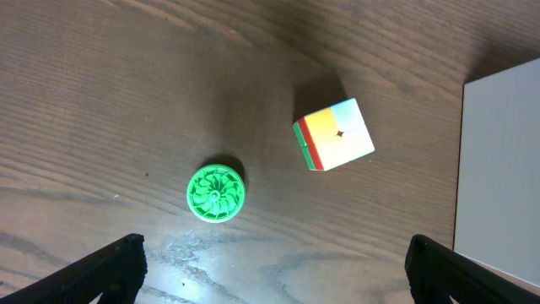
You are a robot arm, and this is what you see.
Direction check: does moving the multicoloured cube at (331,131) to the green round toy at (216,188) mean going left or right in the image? left
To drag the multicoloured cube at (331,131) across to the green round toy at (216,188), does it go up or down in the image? down
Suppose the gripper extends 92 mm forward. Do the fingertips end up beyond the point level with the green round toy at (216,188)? no
